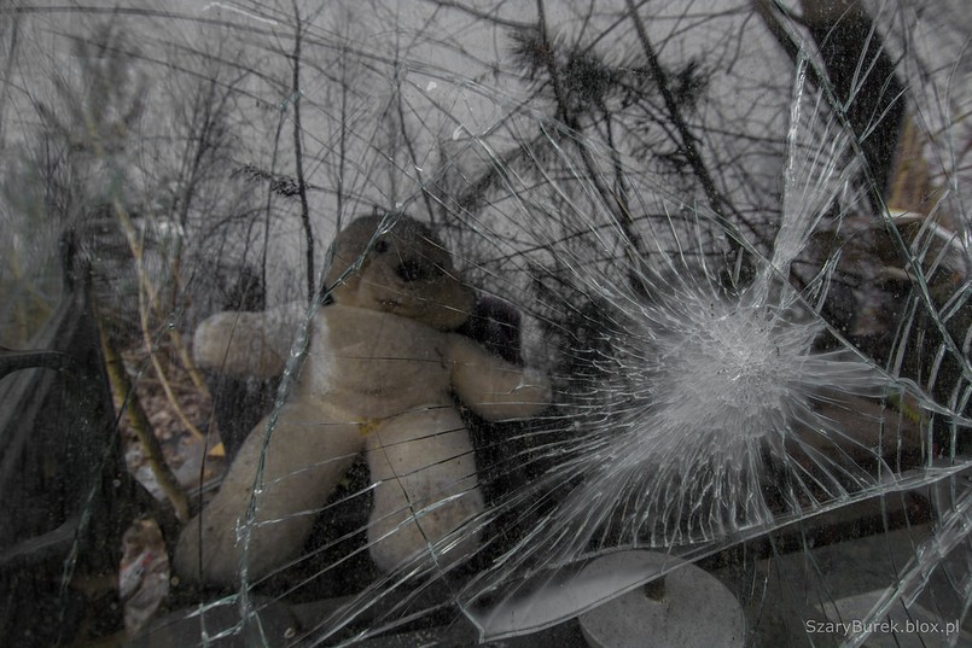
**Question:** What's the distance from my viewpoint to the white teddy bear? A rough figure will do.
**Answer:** 65 cm

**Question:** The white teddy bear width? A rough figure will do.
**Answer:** 26 cm

